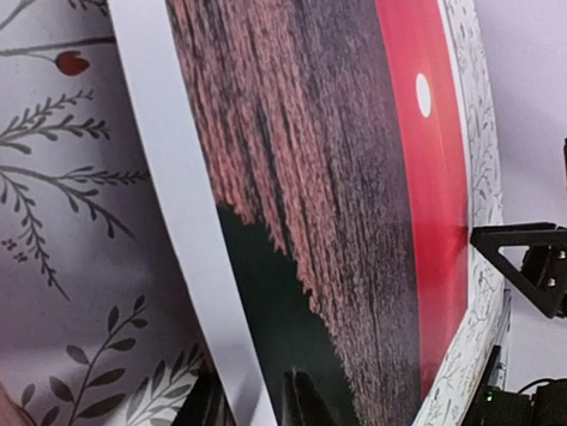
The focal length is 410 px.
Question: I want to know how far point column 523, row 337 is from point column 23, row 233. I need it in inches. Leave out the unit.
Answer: 29.5

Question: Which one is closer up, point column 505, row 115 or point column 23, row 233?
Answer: point column 23, row 233

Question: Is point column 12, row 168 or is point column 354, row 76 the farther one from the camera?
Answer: point column 354, row 76

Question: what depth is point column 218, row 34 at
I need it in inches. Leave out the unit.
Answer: 4.1

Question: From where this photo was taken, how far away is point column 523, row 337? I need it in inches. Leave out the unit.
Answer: 24.1

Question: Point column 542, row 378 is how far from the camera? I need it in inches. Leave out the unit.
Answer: 24.2

